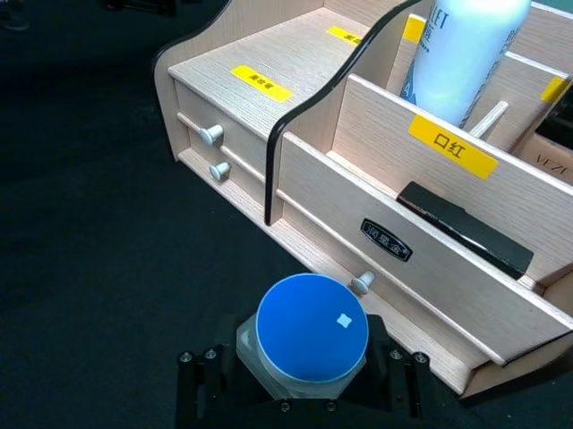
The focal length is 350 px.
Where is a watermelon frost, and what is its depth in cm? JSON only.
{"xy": [311, 332], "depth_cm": 16.5}
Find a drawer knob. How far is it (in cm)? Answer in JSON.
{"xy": [362, 283], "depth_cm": 21.5}
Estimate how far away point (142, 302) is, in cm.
22.5
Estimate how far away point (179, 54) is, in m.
0.247
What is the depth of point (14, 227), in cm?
25.4
